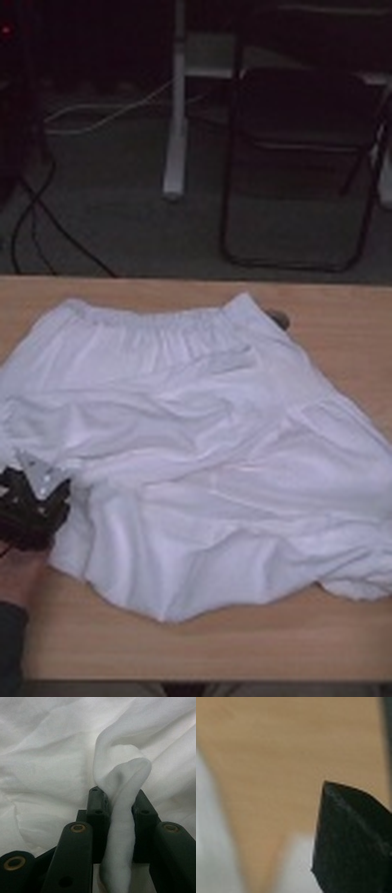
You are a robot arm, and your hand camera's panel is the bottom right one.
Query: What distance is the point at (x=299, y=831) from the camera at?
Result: Approximately 24.5 cm
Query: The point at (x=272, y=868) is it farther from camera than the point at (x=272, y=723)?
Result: No
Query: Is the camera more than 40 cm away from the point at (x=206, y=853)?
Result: No
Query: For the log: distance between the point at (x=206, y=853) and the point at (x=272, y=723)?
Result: Approximately 11.1 cm
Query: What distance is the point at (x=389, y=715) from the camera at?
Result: Approximately 118.7 cm
